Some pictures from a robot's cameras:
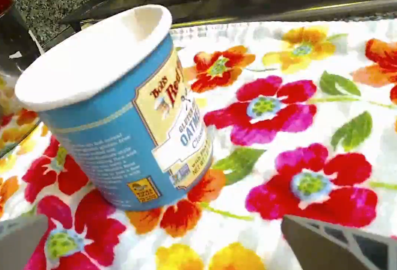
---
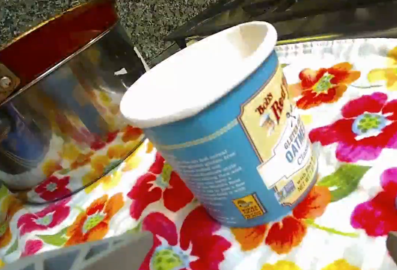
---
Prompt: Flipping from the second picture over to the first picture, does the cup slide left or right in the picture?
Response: left

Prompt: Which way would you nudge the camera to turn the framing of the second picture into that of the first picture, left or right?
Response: right

